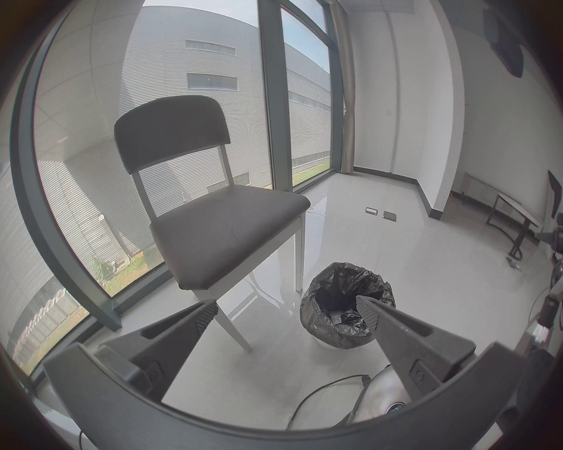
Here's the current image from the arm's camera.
For point (246, 175) and point (343, 338), which is farther from the camera? Answer: point (246, 175)
Could you estimate how far point (312, 163) is from the camera? No need to be exact. Answer: 1843 mm
distance camera point (186, 106)
No need to be exact. Answer: 358 mm
What's the 3D distance point (246, 175) to point (383, 176)? No need to be exact. Answer: 2305 mm
For this image, determine the depth of point (322, 108). No need to be exact. Answer: 1661 mm
Is point (407, 252) in front of point (383, 176), as seen from the camera? Answer: yes
How far would I have to move to get from point (407, 252) to point (343, 338) in a straight line? No need to be exact. Answer: 823 mm
